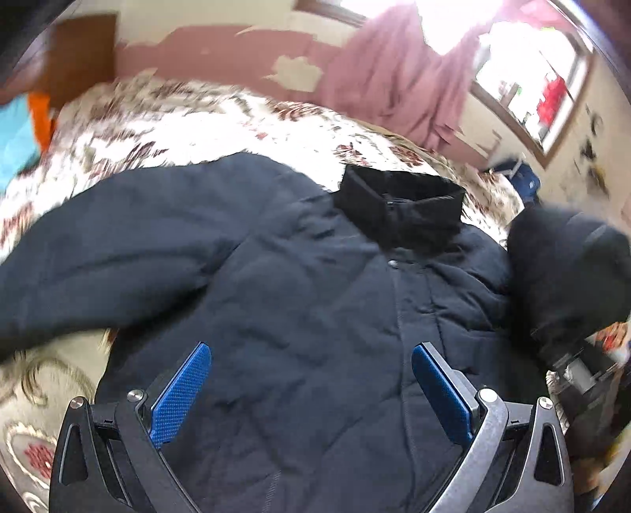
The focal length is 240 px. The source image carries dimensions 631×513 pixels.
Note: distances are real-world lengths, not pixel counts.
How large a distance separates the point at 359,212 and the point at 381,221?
36mm

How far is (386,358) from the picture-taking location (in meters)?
0.208

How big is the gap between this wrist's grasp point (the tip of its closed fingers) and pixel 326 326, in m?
0.074

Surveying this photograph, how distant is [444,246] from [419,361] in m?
0.309

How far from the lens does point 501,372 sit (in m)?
0.207

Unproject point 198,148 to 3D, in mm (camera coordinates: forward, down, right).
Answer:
(316, -197, -176)

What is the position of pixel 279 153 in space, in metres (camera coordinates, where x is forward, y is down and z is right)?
(0.393, -0.215, -0.056)

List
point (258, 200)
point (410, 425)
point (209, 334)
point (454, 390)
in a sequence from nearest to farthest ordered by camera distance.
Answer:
point (454, 390) < point (209, 334) < point (410, 425) < point (258, 200)

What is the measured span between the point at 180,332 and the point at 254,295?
6.1 cm

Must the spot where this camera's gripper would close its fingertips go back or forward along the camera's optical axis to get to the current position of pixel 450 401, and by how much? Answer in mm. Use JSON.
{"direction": "back", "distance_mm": 61}

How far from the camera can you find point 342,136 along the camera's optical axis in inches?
27.28

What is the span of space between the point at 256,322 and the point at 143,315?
8.0 centimetres

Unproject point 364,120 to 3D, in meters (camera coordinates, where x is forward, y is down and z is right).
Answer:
(0.933, -0.704, 0.244)

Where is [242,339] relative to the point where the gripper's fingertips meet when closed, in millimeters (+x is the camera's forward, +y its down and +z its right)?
(29, 10, -47)

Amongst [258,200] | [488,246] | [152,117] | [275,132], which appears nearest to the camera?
[258,200]

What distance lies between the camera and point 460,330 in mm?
248

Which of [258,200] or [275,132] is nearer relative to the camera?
[258,200]

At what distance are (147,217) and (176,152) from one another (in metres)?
0.205

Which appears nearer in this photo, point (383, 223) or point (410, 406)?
point (410, 406)

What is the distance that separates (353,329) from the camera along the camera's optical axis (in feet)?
0.703

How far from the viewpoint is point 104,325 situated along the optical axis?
115mm

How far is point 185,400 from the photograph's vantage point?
7.8cm

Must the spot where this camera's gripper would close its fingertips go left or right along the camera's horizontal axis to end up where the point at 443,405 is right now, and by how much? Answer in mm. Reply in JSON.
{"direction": "right", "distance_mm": 51}

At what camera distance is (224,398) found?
0.133 m

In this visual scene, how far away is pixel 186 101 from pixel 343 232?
29.67 inches

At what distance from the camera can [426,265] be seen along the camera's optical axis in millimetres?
320
